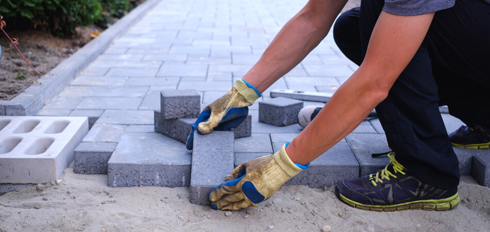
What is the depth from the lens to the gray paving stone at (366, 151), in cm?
236.1
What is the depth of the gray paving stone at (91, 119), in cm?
293.4
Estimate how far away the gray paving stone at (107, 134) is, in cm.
252.0
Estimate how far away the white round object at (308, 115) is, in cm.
260.9
